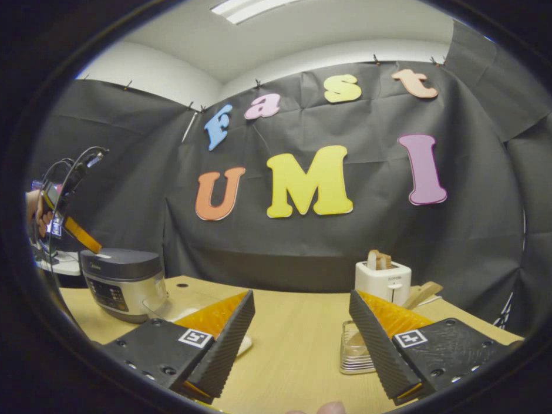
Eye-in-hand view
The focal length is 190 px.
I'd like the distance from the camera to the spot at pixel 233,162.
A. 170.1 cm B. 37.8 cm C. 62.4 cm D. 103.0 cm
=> D
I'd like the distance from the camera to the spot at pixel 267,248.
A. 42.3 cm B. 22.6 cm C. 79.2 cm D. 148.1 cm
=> C
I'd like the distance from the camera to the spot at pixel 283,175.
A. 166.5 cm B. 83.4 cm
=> B
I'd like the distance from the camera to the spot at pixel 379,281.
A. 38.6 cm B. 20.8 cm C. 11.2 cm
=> A
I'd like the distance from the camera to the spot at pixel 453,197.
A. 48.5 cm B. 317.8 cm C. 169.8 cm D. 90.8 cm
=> A
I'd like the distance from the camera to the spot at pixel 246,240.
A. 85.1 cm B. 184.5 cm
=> A
